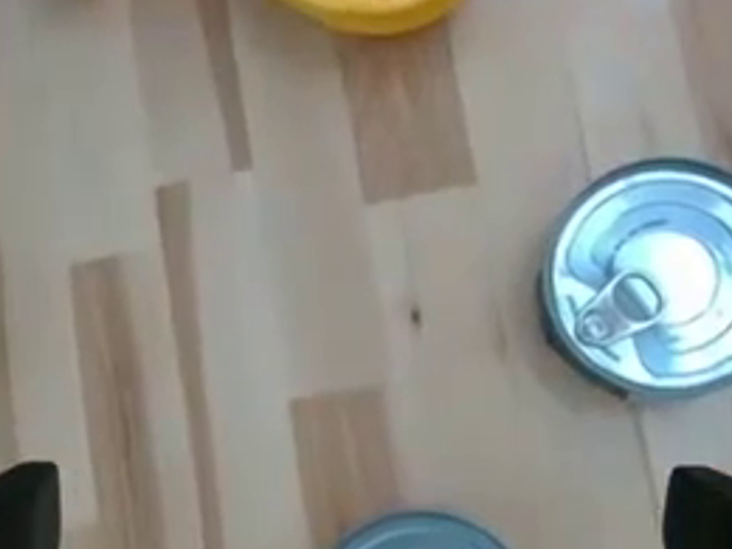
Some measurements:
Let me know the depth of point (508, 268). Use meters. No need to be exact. 0.37 meters, roughly.
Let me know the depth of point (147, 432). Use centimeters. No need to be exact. It's roughly 37 centimeters from the lens.
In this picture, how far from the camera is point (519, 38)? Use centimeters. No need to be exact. It's roughly 39 centimeters from the lens.
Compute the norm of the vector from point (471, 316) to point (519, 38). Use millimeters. Just about 117 millimeters.
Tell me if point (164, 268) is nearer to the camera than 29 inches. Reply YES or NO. YES.
